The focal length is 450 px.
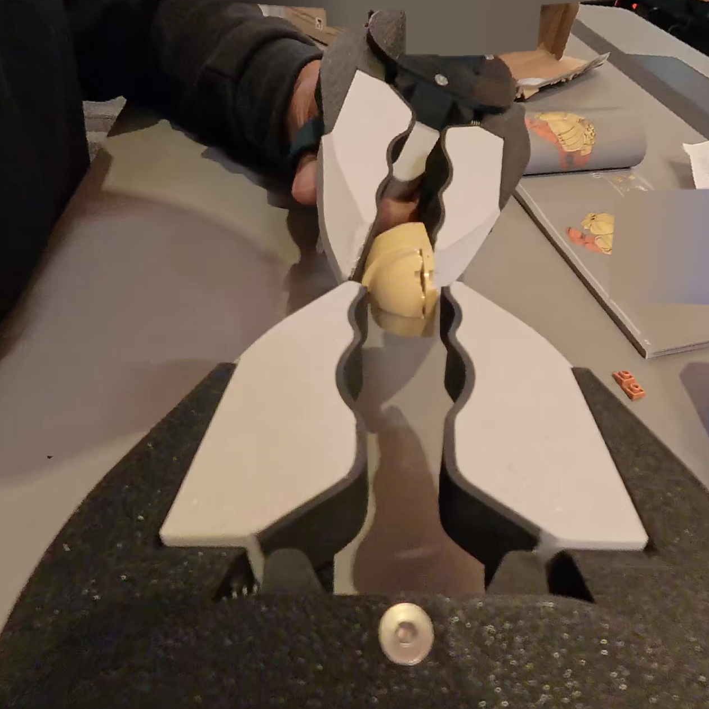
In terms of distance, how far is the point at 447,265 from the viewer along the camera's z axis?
6.02 inches

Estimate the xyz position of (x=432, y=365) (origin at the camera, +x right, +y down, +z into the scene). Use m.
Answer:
(0.042, 0.004, 0.233)

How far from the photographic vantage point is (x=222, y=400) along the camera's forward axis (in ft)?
0.293

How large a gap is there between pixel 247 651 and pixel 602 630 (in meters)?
0.039

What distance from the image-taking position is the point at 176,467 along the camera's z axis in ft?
0.254

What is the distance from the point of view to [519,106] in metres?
0.197

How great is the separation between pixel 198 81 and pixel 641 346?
0.325 metres

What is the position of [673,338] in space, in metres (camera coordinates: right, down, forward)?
(0.185, -0.010, 0.243)

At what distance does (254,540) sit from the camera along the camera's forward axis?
2.62 inches

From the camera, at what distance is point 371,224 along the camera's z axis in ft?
0.478

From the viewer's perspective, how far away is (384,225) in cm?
22.2

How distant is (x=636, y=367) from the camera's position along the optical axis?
233 millimetres

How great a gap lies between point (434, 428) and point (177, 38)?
30.1 cm

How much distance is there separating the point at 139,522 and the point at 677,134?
0.568m

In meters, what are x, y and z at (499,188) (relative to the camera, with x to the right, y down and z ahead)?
(0.058, -0.067, 0.170)

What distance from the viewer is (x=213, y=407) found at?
0.288ft
